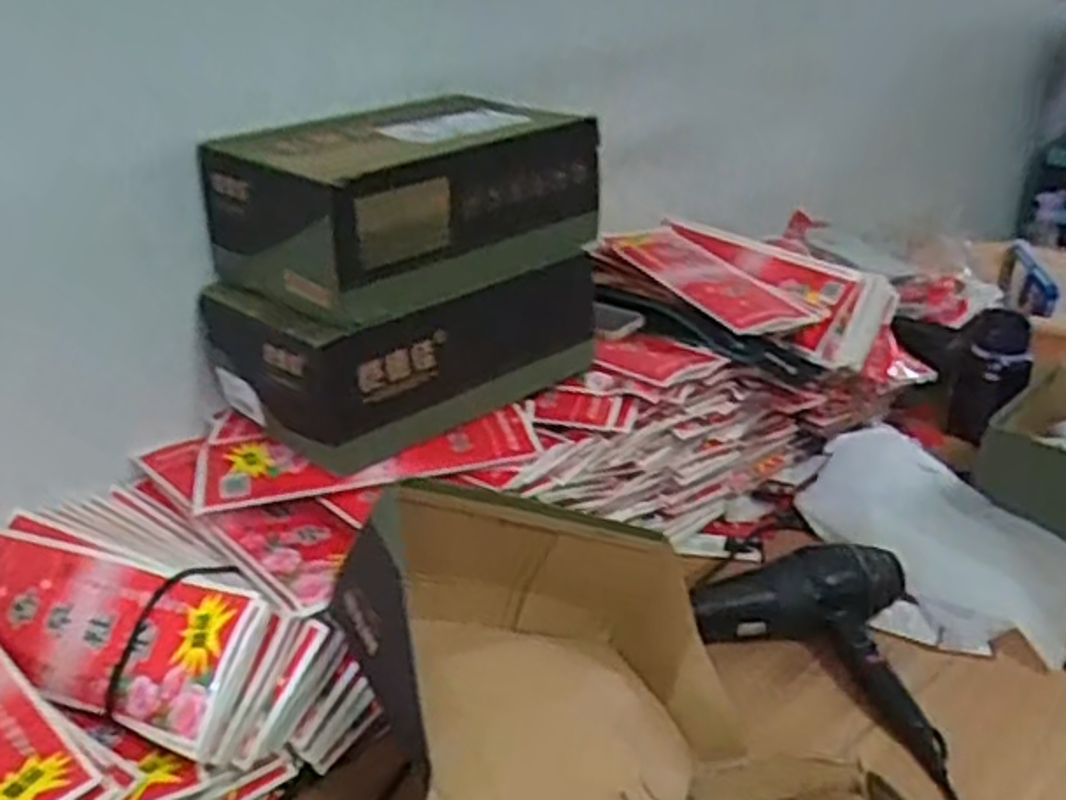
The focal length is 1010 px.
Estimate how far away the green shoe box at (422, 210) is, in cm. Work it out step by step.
Edges: (210, 245), (599, 173)
True size ≈ 36.8 cm
Apparent size = √((599 − 210)² + (245 − 173)²) = 396 px
Depth = focal length × true size / apparent size = 1010 × 36.8 / 396 = 93.9 cm
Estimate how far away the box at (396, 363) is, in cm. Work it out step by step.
Edges: (213, 363), (593, 331)
True size ≈ 36.9 cm
Apparent size = √((593 − 213)² + (363 − 331)²) = 381 px
Depth = focal length × true size / apparent size = 1010 × 36.9 / 381 = 97.8 cm
